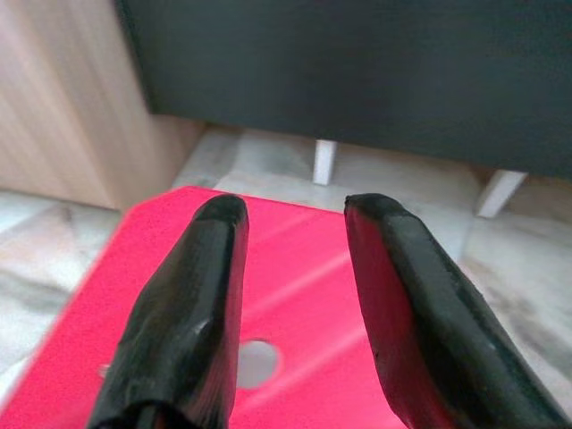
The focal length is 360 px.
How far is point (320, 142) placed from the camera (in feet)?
2.63

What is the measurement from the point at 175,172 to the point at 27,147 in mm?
320

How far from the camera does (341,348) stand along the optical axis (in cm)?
21.6

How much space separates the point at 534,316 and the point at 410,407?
82.0cm

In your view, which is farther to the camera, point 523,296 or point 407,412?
point 523,296

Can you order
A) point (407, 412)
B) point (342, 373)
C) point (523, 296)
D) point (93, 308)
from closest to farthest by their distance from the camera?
point (407, 412), point (342, 373), point (93, 308), point (523, 296)

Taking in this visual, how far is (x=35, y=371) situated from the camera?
0.685ft

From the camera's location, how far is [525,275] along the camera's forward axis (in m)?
0.77

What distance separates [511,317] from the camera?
0.70 m

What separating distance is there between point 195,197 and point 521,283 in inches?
29.69

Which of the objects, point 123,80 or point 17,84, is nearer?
point 17,84

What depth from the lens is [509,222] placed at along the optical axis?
2.792 feet

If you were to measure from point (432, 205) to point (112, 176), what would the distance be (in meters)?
0.72

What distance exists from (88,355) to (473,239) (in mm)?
823

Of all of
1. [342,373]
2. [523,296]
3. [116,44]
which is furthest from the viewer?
[523,296]

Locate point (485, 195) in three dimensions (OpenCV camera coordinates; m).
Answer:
(0.479, -0.036, 0.836)

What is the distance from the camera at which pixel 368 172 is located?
0.94 metres

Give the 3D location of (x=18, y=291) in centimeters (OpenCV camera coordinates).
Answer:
(-53.6, 16.5, 72.6)

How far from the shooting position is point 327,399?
197mm

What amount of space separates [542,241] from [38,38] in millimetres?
1033

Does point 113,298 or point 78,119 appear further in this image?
point 78,119

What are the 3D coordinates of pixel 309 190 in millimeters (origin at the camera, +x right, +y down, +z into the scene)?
(67, -49, 897)

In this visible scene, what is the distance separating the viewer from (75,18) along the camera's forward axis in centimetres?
52.7
